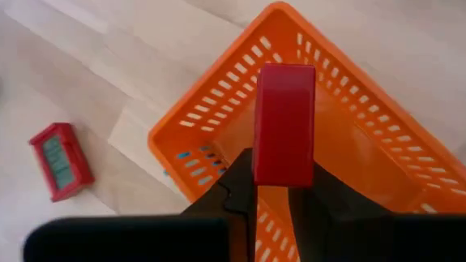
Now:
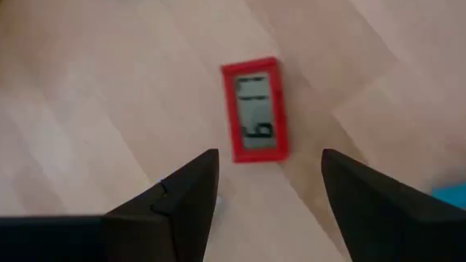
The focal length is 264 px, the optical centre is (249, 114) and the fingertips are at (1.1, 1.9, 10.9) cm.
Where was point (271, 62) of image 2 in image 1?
[55, 127]
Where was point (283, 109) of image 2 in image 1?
[80, 152]
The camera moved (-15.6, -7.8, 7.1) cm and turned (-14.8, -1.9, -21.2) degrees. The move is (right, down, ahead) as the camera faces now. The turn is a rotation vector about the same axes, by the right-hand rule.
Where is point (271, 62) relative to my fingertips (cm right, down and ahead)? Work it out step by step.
Same point in image 1: (55, 127)
Lens distortion: small
Corrected for the turn = (55, 127) rotated by (14.8, 1.9, 21.2) degrees = (79, -13)
Disparity in x = 79 - 271 = -192 px
Pixels from centre = 79 - 249 = -170 px
Depth = (focal length * move right - pixels from centre * move ahead) / disparity = (264 * (-15.6) - (-170) * 7.1) / (-192) = (-4118.4 - (-1207)) / (-192) = -2911.4 / (-192) = 15.2 cm
Right of the camera = (x - centre x) * depth / focal length = (271 - 249) * 15.2 / 264 = 1.3 cm
Down from the camera = (y - centre y) * depth / focal length = (62 - 114) * 15.2 / 264 = -3.0 cm
Offset = (right, down, depth) - fingertips = (1.3, -3.0, 15.2) - (1.1, 1.9, 10.9) = (0.2, -4.9, 4.3) cm
Between the fingers? no
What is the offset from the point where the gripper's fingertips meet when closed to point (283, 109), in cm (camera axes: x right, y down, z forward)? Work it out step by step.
Same point in image 1: (80, 152)
Lens distortion: small
Corrected for the turn = (80, 152) rotated by (14.8, 1.9, 21.2) degrees = (98, 22)
Disparity in x = 98 - 283 = -185 px
Pixels from centre = 98 - 249 = -151 px
Depth = (focal length * move right - pixels from centre * move ahead) / disparity = (264 * (-15.6) - (-151) * 7.1) / (-185) = (-4118.4 - (-1072.1)) / (-185) = -3046.3 / (-185) = 16.5 cm
Right of the camera = (x - centre x) * depth / focal length = (283 - 249) * 16.5 / 264 = 2.1 cm
Down from the camera = (y - centre y) * depth / focal length = (109 - 114) * 16.5 / 264 = -0.3 cm
Offset = (right, down, depth) - fingertips = (2.1, -0.3, 16.5) - (1.1, 1.9, 10.9) = (1.0, -2.2, 5.6) cm
Between the fingers? no
